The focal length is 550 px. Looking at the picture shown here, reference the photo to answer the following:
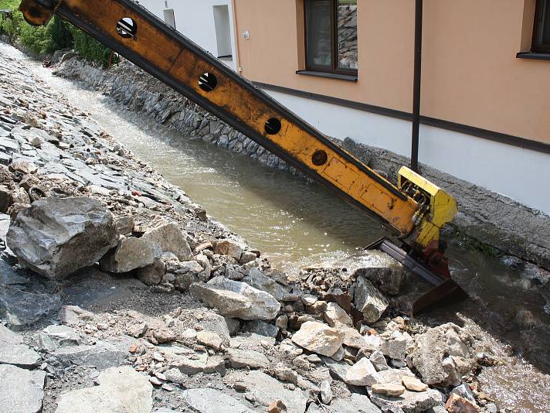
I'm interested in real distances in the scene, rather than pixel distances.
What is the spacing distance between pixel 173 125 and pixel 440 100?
25.9ft

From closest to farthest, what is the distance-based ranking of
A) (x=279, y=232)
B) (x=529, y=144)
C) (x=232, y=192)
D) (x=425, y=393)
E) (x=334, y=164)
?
(x=425, y=393) → (x=334, y=164) → (x=529, y=144) → (x=279, y=232) → (x=232, y=192)

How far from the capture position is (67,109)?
41.3 ft

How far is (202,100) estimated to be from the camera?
4806 mm

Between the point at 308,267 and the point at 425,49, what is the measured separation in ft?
11.4

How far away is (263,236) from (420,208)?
2537 mm

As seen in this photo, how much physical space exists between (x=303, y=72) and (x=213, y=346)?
7.50m

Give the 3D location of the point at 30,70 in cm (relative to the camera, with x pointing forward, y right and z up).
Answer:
(2057, -910, 505)

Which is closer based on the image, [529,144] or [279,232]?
[529,144]

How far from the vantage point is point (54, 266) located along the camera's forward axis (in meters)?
3.95

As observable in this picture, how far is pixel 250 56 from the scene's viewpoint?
12.2 metres

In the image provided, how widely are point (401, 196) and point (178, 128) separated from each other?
349 inches

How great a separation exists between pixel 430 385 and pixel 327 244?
3020 mm

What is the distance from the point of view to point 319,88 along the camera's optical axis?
996cm

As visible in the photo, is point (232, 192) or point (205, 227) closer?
point (205, 227)

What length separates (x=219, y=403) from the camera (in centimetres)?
307

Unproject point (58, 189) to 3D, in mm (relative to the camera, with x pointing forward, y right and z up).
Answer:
(5686, -2230, 179)

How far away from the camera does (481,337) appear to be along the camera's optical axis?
5.30 metres

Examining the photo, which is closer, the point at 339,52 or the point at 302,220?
the point at 302,220

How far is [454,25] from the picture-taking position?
691 cm

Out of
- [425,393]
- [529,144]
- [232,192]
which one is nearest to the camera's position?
[425,393]

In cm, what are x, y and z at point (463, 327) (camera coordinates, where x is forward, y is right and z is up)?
(542, 186, -119)

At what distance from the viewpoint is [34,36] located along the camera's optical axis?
25.8 meters
